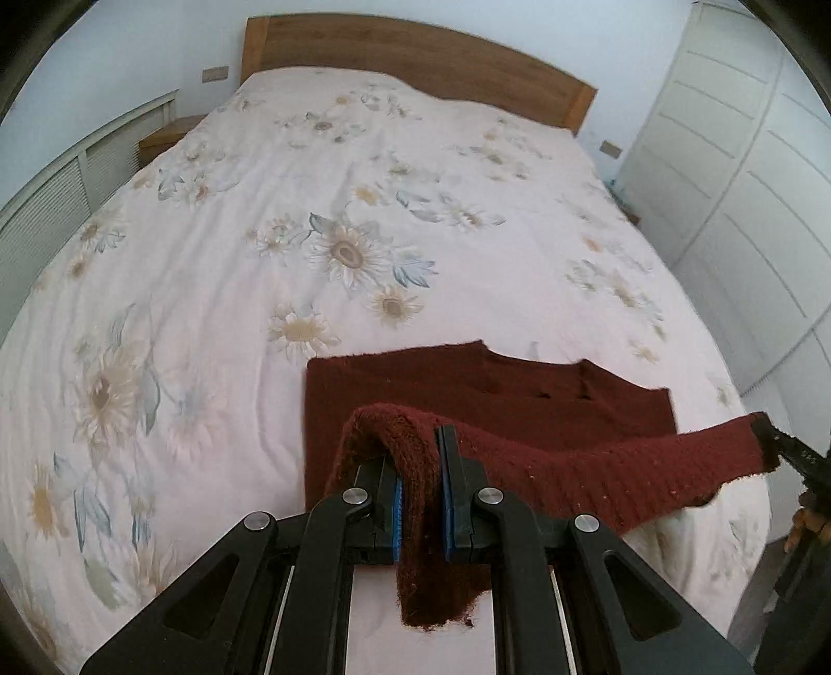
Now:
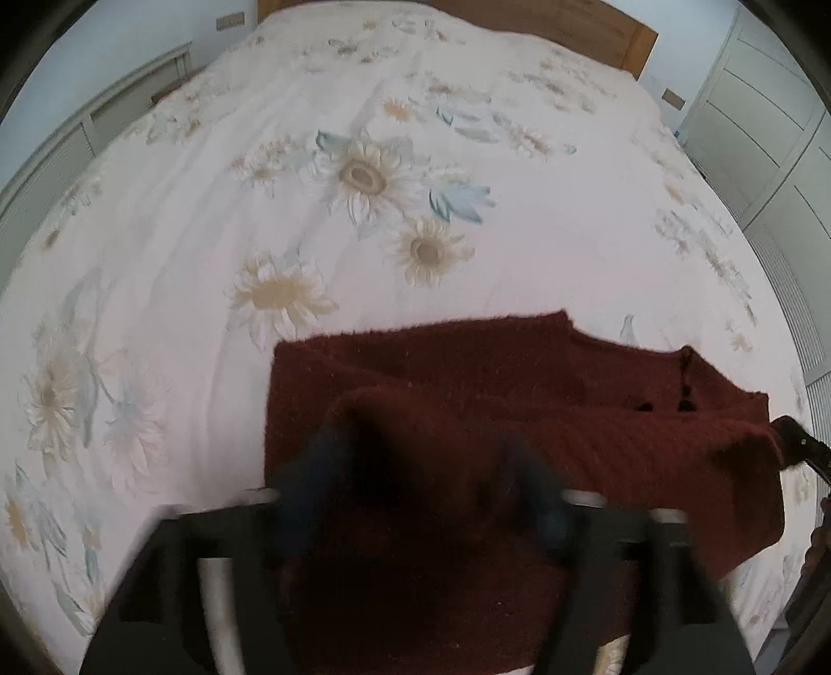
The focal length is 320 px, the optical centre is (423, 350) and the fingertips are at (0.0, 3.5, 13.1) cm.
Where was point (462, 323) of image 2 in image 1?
[416, 349]
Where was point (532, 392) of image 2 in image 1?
[459, 390]
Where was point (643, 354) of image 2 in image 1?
[545, 366]
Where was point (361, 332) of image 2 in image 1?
[358, 355]
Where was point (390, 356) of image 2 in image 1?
[376, 369]
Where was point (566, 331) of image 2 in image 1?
[483, 353]
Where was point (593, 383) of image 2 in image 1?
[504, 384]
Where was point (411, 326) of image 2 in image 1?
[386, 351]
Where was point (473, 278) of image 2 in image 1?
[423, 323]
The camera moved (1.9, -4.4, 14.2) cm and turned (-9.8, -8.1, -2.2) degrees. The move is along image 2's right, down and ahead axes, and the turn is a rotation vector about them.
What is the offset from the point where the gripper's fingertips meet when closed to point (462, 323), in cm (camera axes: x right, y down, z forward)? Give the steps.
Match in image 1: (416, 349)
Lens distortion: small
With the camera's turn undone = (416, 349) rotated by (9.8, 8.1, 2.2) degrees = (463, 294)
Shift in y = 294 − 323 = -29 px
Pixels from centre = 294 − 350 = -56 px
Depth = (focal length × move down − pixels from centre × move ahead) ÷ shift = (320 × (-4.4) − (-56) × 14.2) ÷ (-29) = (-1408 − (-795.2)) ÷ (-29) = -612.8 ÷ (-29) = 21.1 cm
Right of the camera = (x − centre x) × depth ÷ focal length = (462 − 423) × 21.1 ÷ 320 = 2.6 cm
Down from the camera = (y − centre y) × depth ÷ focal length = (323 − 350) × 21.1 ÷ 320 = -1.8 cm
Offset = (right, down, depth) − fingertips = (2.6, -1.8, 21.1) − (0.0, 3.5, 13.1) = (2.6, -5.3, 8.0) cm
Would closing now pinch that exact spot? no
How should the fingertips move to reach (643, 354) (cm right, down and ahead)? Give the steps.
Match in image 1: (545, 366)
Lens distortion: too large to triangulate
Estimated depth ≈ 23.5 cm
Right of the camera ≈ 19.4 cm
Down from the camera ≈ 0.3 cm
Offset = (right, down, depth) − fingertips = (19.4, 0.3, 23.5) − (0.0, 3.5, 13.1) = (19.4, -3.2, 10.4) cm
Would closing now pinch that exact spot? no
